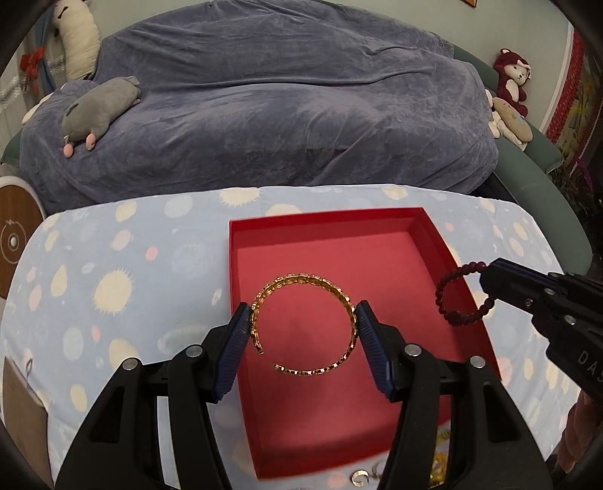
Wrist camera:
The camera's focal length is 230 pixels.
Q: From where this photo was taken, how far away is the spot at pixel (x=307, y=403)? Use centimeters. Answer in a sentence.
A: From the viewpoint of this photo, the spot at pixel (x=307, y=403) is 18 cm away.
Q: From where this photo was taken, how far away is the spot at pixel (x=299, y=291)? Use centimeters. Answer in a sentence.
A: From the viewpoint of this photo, the spot at pixel (x=299, y=291) is 25 cm away.
Q: From where this photo was taken, how far away is the spot at pixel (x=467, y=290)? Use centimeters. Answer in a sentence.
A: From the viewpoint of this photo, the spot at pixel (x=467, y=290) is 21 cm away.
Q: From where this photo was taken, how far away is the spot at pixel (x=399, y=334)? Use centimeters. Answer in a sentence.
A: From the viewpoint of this photo, the spot at pixel (x=399, y=334) is 9 cm away.
